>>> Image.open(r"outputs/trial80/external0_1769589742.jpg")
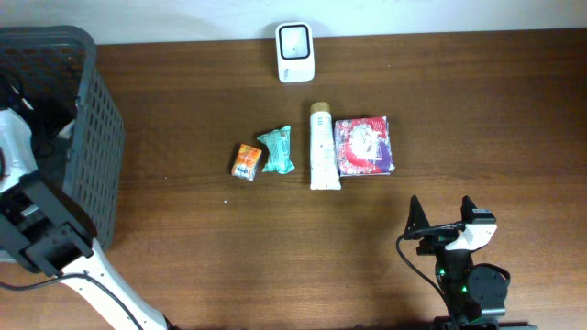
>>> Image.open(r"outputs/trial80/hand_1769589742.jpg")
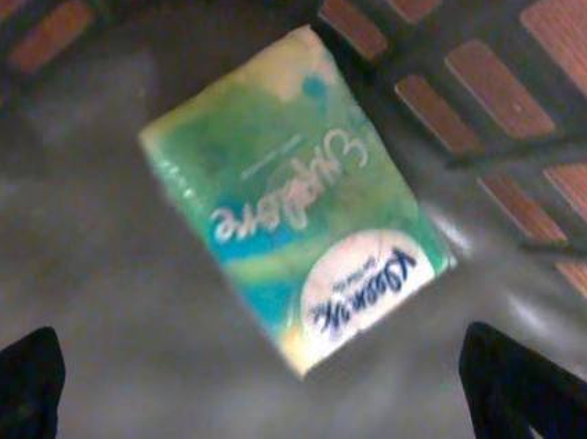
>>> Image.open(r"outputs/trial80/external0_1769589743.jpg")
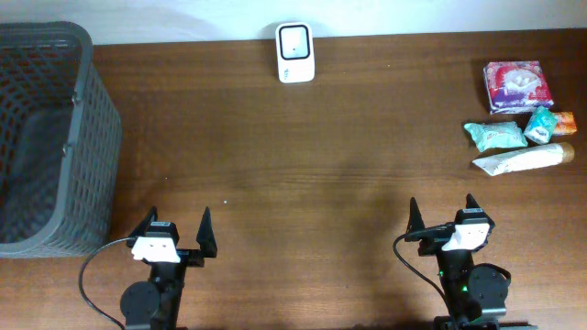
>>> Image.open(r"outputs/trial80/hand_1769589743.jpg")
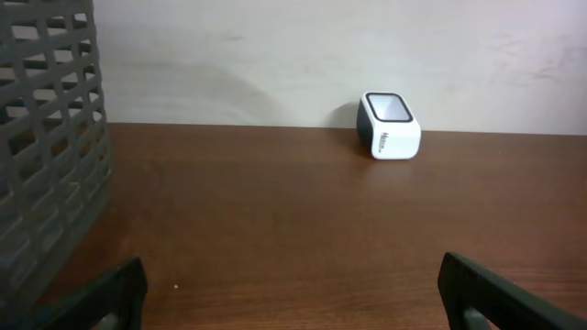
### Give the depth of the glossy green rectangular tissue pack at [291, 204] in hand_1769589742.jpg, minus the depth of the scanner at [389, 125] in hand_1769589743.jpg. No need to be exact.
-401 millimeters

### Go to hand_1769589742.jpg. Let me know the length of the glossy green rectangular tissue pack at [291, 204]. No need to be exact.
~71 millimeters

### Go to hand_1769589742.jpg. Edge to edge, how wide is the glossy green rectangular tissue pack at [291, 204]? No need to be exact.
~50 millimeters

